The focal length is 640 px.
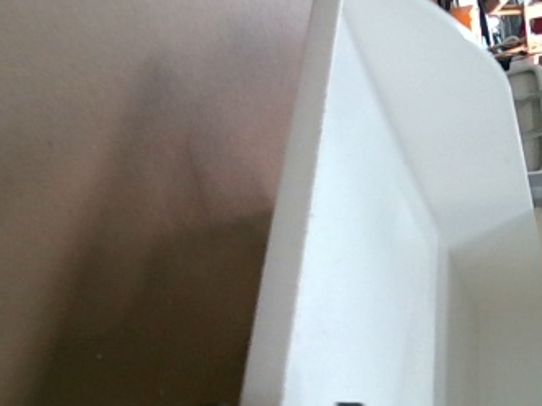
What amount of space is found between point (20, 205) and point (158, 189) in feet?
0.237

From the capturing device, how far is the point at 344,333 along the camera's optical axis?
0.228m

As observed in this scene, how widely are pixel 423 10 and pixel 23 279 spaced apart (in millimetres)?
177

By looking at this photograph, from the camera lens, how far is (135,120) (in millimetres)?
258

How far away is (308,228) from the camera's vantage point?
0.181 meters

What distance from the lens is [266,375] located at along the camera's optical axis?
0.158 meters

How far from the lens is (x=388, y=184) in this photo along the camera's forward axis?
0.295 metres

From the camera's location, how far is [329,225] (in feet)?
0.742

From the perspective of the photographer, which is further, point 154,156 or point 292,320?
point 154,156

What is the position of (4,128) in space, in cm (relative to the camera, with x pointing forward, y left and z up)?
(20.0, 8.1, 2.3)

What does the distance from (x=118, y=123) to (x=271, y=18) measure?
16.8 cm

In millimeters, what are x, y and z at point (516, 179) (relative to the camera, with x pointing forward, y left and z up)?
(330, -132, 13)

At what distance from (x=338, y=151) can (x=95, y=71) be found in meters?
0.095

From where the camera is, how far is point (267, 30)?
38.0cm

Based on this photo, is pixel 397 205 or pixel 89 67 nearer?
pixel 89 67

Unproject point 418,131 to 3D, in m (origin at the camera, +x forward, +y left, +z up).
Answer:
(0.308, -0.073, 0.035)

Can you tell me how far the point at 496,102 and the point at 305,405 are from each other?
17.6 cm

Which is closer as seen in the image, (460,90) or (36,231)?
(36,231)

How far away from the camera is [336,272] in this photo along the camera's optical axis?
0.747 ft

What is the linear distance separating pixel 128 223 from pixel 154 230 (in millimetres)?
17

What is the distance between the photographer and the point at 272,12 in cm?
38.7

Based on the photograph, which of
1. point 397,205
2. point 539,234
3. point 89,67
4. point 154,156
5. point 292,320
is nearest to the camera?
point 292,320

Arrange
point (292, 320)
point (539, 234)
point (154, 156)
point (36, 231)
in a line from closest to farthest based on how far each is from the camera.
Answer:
point (292, 320)
point (36, 231)
point (154, 156)
point (539, 234)
